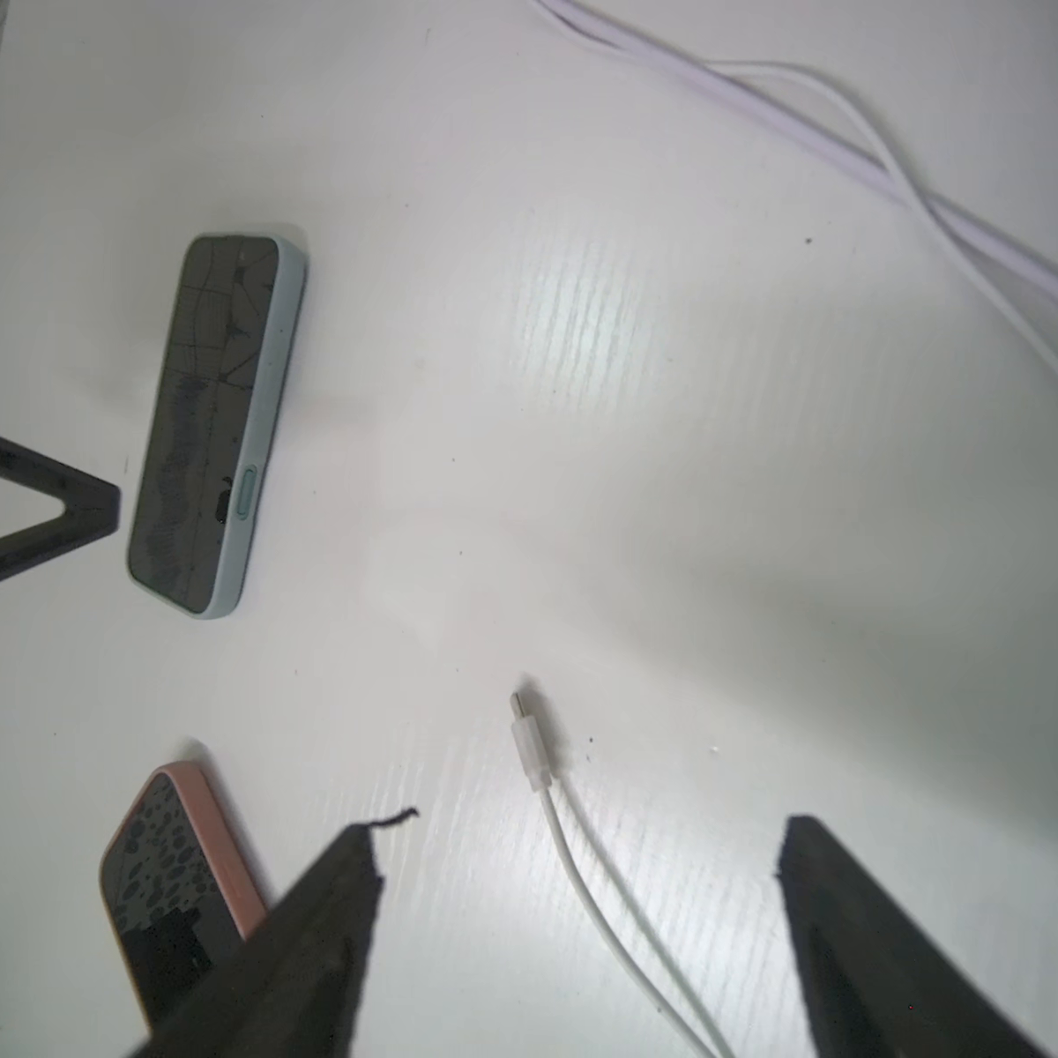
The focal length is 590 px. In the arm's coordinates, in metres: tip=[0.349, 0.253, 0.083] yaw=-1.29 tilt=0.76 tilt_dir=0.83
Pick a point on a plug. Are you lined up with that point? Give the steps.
Plug: pixel (529, 741)
Spot straight below the gripper: (694, 772)
Offset right in the picture: about -0.047 m
Offset up in the picture: about 0.005 m
Picture right, in the arm's axes = (cos(yaw), sin(yaw)) = (cos(-1.29), sin(-1.29)) = (0.277, -0.961)
Picture up, in the arm's axes = (-sin(yaw), cos(yaw)) = (0.961, 0.277)
Move = offset right * picture right + offset up * picture up = -0.047 * (0.277, -0.961) + 0.005 * (0.961, 0.277) = (-0.008, 0.047) m
Target = tip + move = (0.349, 0.253) + (-0.008, 0.047) = (0.341, 0.300) m
Length of the move = sqrt((-0.008)^2 + 0.047^2) = 0.048 m
Lined up (within 0.02 m)? 0.048 >= 0.02, so no
